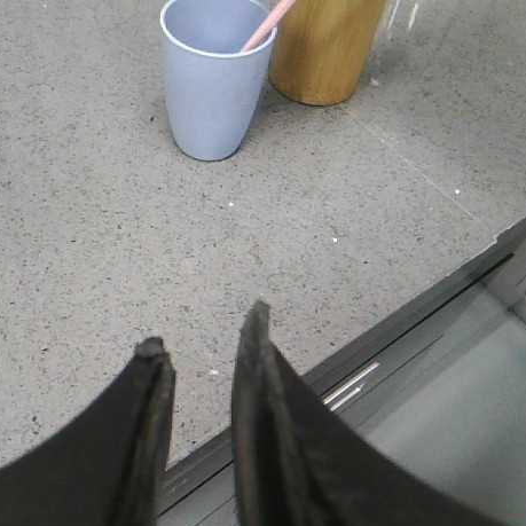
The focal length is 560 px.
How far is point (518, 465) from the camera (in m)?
1.256
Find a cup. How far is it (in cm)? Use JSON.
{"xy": [213, 86], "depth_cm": 37.3}
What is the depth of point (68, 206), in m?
0.408
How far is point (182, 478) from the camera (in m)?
0.341
